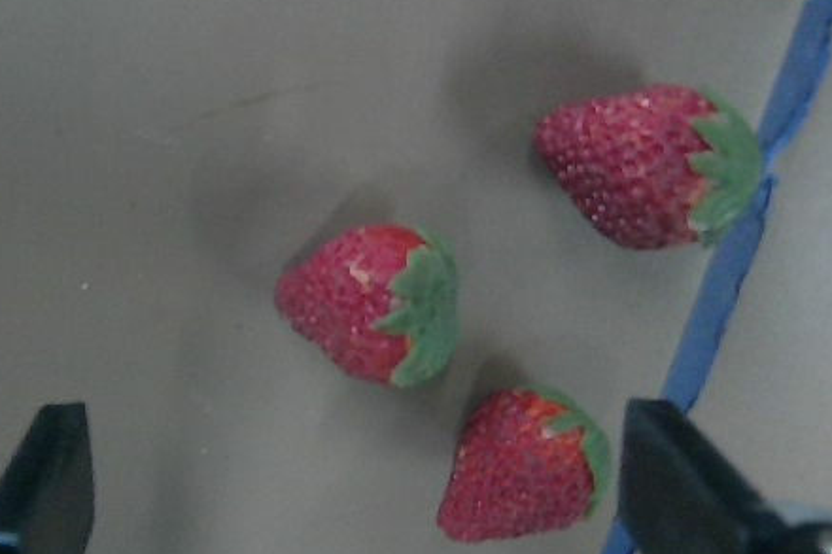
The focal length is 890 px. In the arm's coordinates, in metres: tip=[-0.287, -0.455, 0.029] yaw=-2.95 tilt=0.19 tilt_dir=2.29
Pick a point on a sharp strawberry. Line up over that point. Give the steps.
Sharp strawberry: at (532, 458)
Going straight down, the gripper lands at: (342, 386)
Gap right in the picture ≈ 0.038 m
Gap up in the picture ≈ -0.019 m
Picture right, in the arm's axes = (cos(yaw), sin(yaw)) = (cos(-2.95), sin(-2.95)) = (-0.982, -0.190)
Picture up, in the arm's axes = (-sin(yaw), cos(yaw)) = (0.190, -0.982)
Move = gap right × picture right + gap up × picture up = 0.038 × (-0.982, -0.190) + (-0.019) × (0.190, -0.982) = (-0.041, 0.011) m
Target = tip + move = (-0.287, -0.455) + (-0.041, 0.011) = (-0.328, -0.444) m
Length of the move = √((-0.041)² + 0.011²) = 0.042 m
Lined up before moving (within 0.02 m)? 0.042 ≥ 0.02, so no
